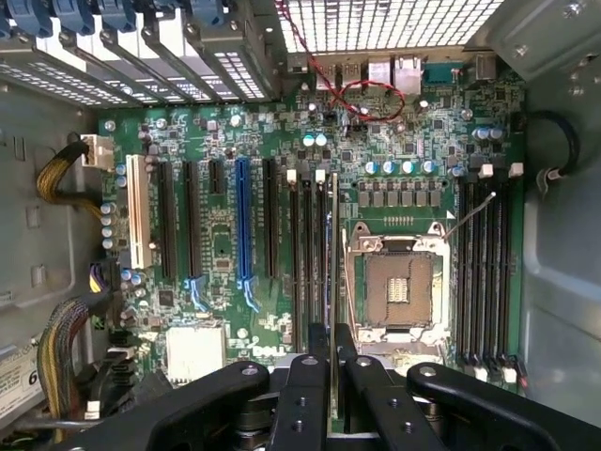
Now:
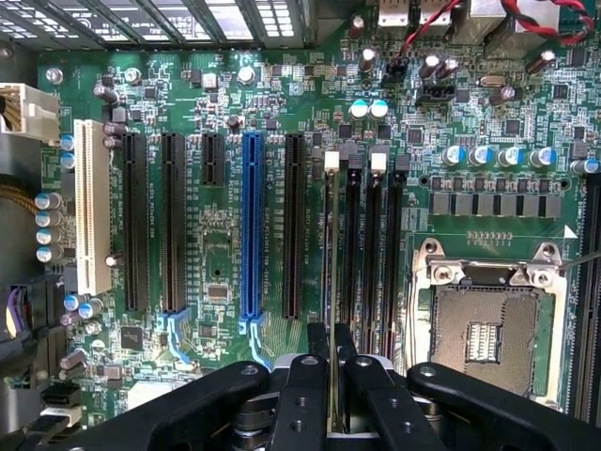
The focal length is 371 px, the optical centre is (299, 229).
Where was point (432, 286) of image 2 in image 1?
[362, 253]
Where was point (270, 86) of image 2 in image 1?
[252, 127]
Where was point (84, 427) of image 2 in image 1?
[136, 360]
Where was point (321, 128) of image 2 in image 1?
[286, 153]
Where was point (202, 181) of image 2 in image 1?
[210, 191]
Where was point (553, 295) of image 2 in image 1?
[441, 256]
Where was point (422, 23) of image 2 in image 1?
[343, 86]
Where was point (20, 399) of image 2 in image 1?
[94, 340]
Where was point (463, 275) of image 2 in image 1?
[382, 246]
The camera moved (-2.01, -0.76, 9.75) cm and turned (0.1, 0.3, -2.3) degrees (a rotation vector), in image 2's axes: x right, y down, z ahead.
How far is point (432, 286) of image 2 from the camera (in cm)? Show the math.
Same point in image 1: (362, 253)
Lens distortion: small
With the camera's turn undone = (362, 253) rotated by (-0.1, -0.3, 2.3) degrees = (359, 256)
Shift in x = 359 - 432 = -73 px
Pixels from centre = 359 - 299 = 60 px
Depth = (focal length * move right - pixels from centre * move ahead) / shift = (371 * (-2.01) - 60 * 9.75) / (-73) = (-745.71 - 585) / (-73) = -1330.71 / (-73) = 18.2 cm
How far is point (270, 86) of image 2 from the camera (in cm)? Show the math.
Same point in image 1: (252, 127)
Lens distortion: small
With the camera's turn undone = (252, 127) rotated by (-0.1, -0.3, 2.3) degrees = (254, 126)
Shift in y = 126 - 86 = 40 px
Pixels from centre = 126 - 229 = -103 px
Depth = (focal length * move down - pixels from centre * move ahead) / shift = (371 * (-0.76) - (-103) * 9.75) / 40 = (-281.96 - (-1004.25)) / 40 = 722.29 / 40 = 18.1 cm
